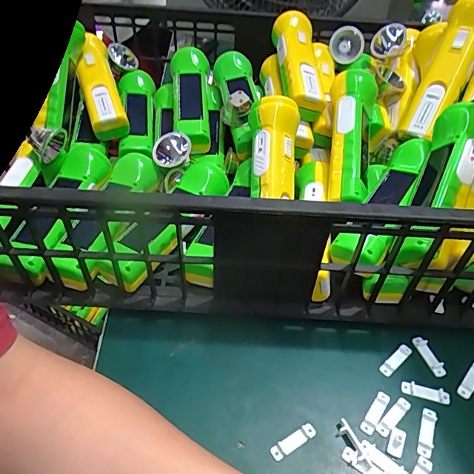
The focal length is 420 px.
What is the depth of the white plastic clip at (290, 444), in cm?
30.6
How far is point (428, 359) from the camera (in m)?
0.355
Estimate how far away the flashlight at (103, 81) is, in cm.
52.5
